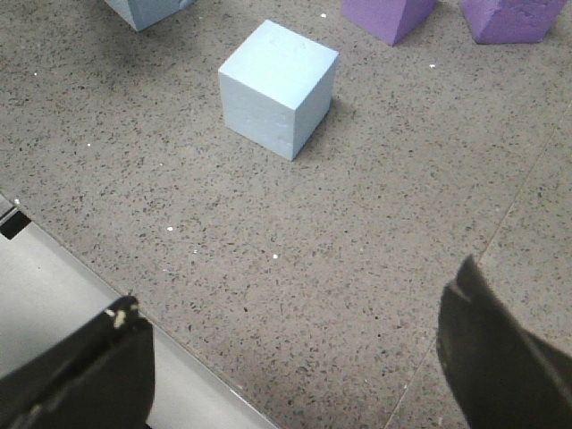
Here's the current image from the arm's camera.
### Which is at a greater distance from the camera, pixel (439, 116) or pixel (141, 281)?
Pixel (439, 116) is further away.

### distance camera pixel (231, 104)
The camera is 31.0 cm from pixel (231, 104).

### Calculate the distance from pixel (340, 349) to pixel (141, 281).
Estimated: 13.0 cm.

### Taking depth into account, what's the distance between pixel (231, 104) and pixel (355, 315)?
Best guess: 16.5 cm.

